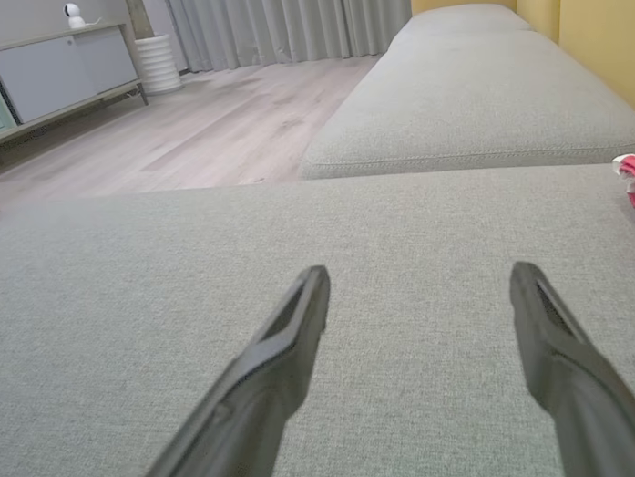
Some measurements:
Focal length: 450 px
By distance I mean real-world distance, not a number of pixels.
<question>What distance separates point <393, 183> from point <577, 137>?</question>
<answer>Roughly 307 mm</answer>
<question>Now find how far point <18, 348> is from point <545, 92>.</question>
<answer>Roughly 735 mm</answer>
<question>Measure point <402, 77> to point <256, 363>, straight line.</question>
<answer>Roughly 941 mm</answer>
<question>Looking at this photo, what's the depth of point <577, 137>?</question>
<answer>Roughly 560 mm</answer>
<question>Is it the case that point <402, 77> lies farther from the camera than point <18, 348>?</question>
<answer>Yes</answer>
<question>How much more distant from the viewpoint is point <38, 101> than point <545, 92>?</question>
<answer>Roughly 1713 mm</answer>
